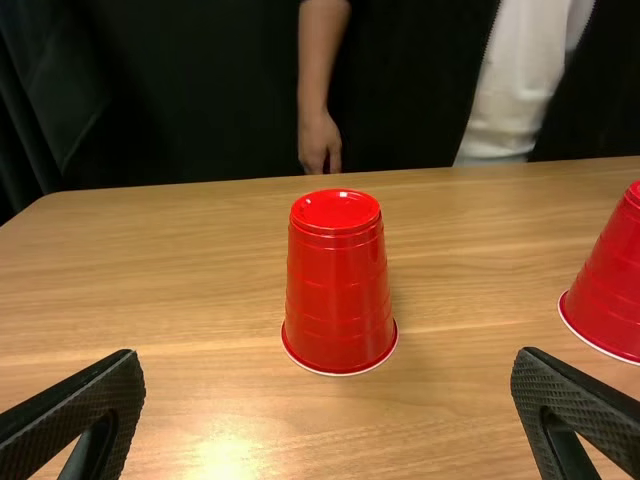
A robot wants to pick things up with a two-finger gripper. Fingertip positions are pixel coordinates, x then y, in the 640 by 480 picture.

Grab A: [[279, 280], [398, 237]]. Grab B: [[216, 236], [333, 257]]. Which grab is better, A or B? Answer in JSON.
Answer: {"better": "A", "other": "finger_hits_object"}

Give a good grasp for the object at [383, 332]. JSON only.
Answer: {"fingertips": [[286, 234], [389, 270]]}

